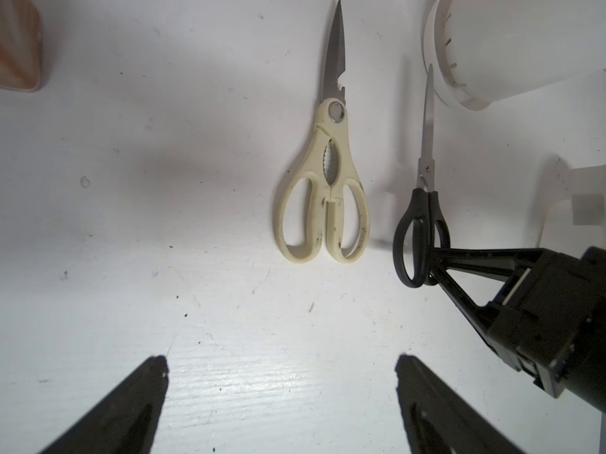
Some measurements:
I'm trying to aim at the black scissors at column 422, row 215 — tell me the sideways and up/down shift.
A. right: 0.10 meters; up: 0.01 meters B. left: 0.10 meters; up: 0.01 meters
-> A.
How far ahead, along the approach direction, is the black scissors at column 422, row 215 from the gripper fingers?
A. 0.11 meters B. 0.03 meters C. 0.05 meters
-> A.
